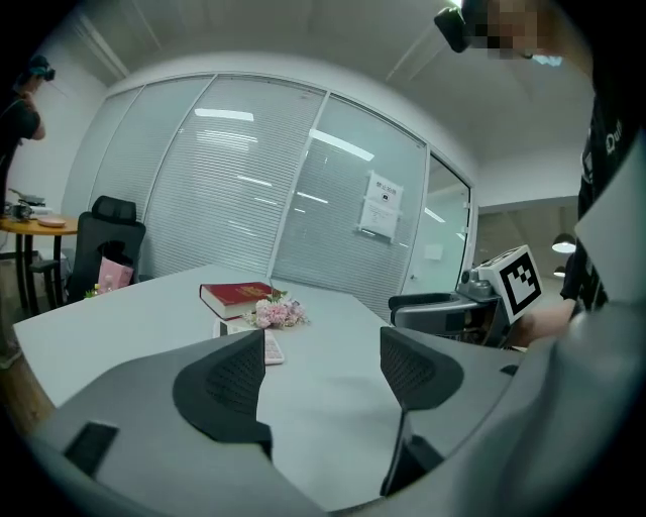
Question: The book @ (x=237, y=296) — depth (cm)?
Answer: 44.7 cm.

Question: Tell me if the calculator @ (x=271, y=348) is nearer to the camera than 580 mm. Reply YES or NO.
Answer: YES.

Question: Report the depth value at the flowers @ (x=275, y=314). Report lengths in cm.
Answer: 40.1 cm.

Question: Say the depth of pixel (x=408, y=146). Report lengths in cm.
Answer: 116.9 cm.

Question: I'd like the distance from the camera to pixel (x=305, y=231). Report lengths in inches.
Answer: 40.8 in.

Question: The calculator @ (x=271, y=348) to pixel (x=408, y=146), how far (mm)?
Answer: 1818 mm.

